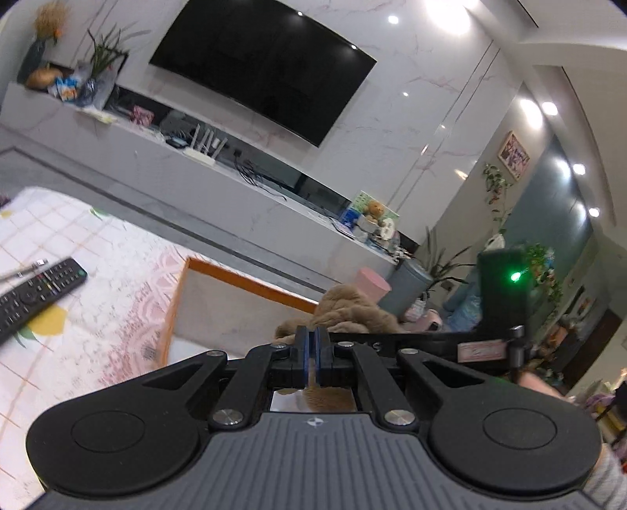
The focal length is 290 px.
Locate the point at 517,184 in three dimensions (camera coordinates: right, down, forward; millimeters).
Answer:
(1866, -739, 2176)

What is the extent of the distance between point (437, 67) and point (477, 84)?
38.9 centimetres

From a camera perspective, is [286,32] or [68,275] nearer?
[68,275]

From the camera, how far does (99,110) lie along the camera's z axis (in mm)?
1199

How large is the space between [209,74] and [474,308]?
2.822 m

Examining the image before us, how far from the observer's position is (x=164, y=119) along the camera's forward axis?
143.7 cm

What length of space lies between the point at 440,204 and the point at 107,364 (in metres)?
2.286

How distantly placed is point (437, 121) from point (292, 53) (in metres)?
1.095

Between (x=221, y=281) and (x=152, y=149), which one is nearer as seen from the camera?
(x=221, y=281)

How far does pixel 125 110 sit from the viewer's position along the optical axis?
1349mm

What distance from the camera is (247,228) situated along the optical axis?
163.3cm

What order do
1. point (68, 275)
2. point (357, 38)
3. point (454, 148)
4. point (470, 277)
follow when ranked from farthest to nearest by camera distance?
point (470, 277) → point (454, 148) → point (357, 38) → point (68, 275)

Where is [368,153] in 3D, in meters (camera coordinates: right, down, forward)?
(0.348, -0.721, 1.803)

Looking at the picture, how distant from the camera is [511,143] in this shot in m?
1.965

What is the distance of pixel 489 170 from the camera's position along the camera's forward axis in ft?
6.719

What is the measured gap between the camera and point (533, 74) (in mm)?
1531

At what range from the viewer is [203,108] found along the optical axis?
1.458 metres

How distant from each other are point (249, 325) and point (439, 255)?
2.269 meters

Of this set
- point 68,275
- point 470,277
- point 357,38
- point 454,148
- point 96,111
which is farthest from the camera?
point 470,277

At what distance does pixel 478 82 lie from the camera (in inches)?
65.22

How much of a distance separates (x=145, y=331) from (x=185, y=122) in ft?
5.257

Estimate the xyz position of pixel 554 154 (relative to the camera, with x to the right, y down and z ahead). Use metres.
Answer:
(2.461, -1.128, 2.103)

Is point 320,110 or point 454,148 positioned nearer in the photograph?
point 320,110
